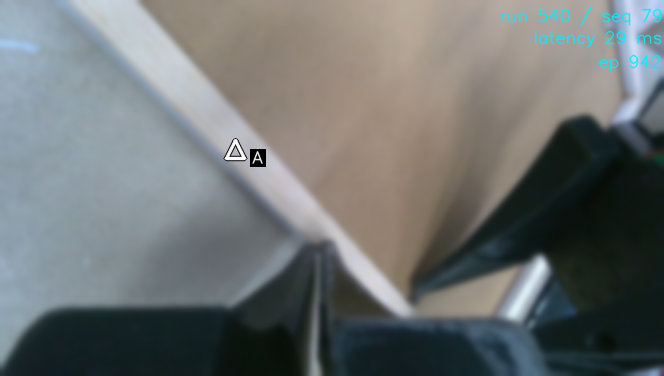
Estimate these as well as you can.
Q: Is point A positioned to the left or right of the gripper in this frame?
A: Left
